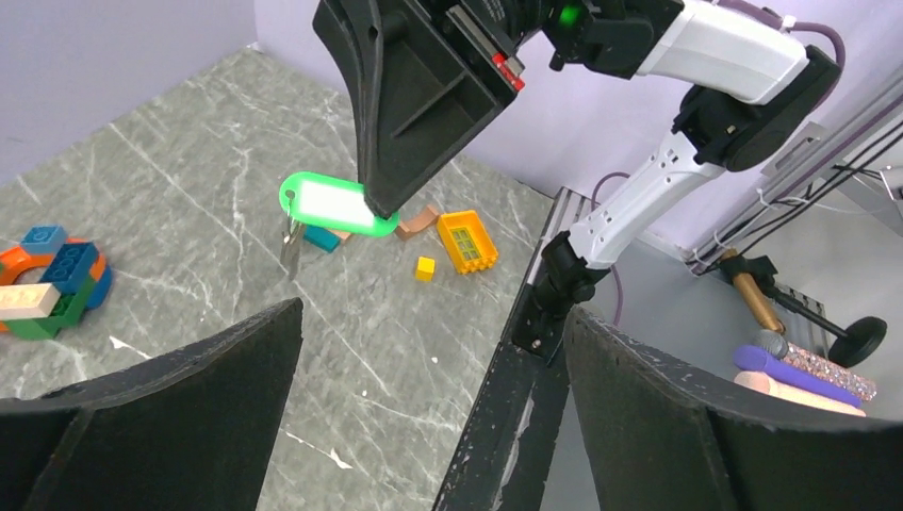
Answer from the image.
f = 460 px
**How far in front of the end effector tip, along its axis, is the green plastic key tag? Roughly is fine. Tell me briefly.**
51 millimeters.

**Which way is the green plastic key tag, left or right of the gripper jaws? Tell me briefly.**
Left, that's it.

